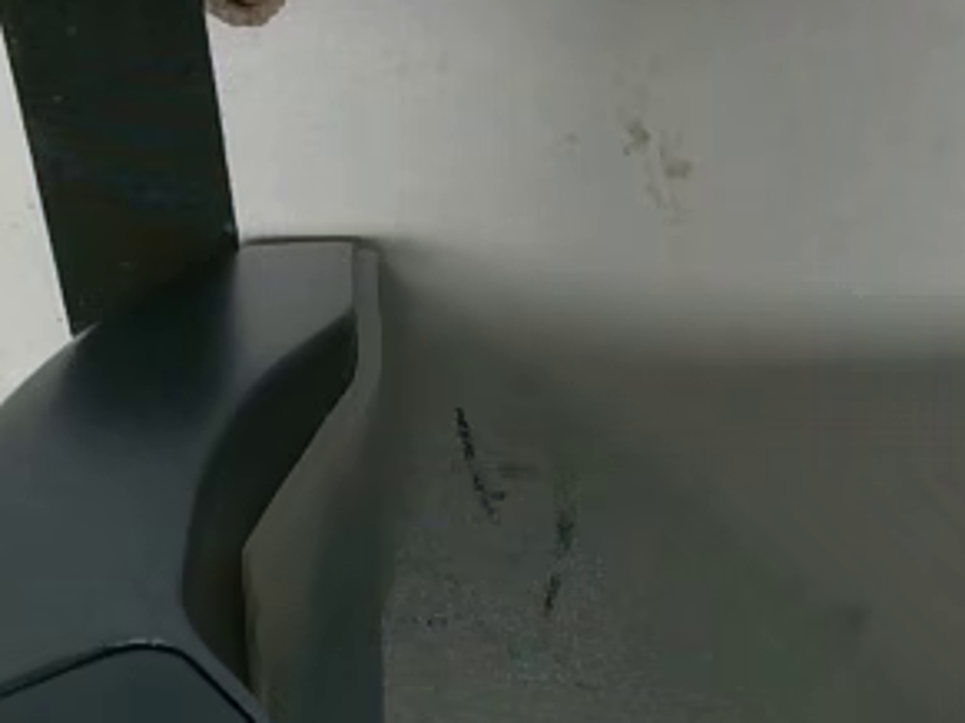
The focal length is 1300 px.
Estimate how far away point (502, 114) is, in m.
0.120
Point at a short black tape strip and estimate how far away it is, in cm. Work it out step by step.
Pixel: (111, 87)
Opposite edges: (22, 105), (212, 79)
Apparent size = √((212 − 22)² + (105 − 79)²) = 192 px
True size ≈ 1.9 cm
Distance = focal length × true size / apparent size = 1300 × 1.9 / 192 = 12.9 cm
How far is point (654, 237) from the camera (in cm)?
12.6
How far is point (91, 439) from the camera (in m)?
0.092
